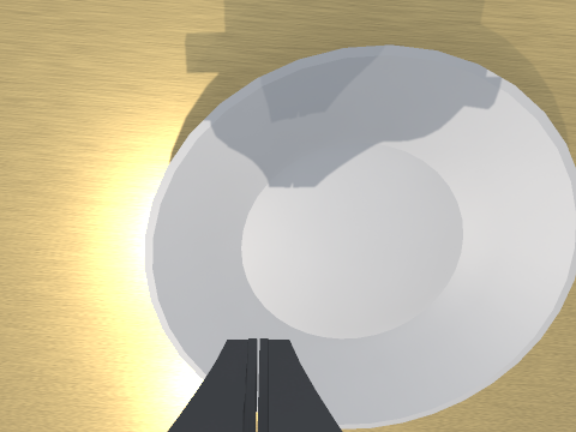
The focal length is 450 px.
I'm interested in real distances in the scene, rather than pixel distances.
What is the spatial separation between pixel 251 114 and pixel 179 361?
5.20 inches

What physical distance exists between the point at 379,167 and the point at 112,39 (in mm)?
110

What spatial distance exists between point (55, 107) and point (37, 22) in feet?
0.098

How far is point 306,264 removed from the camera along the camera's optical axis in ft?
0.638

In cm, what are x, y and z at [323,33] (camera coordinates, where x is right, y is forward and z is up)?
(1.2, 16.1, 6.5)

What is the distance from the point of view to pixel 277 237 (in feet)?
0.618

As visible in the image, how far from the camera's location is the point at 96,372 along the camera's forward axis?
0.219m

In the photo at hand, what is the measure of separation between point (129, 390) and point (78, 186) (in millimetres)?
111

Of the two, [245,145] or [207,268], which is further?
[207,268]

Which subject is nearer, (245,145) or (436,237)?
(245,145)

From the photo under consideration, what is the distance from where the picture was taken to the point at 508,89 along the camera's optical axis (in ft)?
0.488

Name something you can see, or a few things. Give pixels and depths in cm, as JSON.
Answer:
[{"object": "plate", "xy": [370, 228], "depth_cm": 18.9}]

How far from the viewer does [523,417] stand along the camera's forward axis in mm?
243

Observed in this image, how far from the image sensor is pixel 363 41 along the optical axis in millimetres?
162

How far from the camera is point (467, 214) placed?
0.613 feet

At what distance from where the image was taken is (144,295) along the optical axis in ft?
0.662

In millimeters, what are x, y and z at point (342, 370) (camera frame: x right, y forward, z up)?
(25, 211, -72)
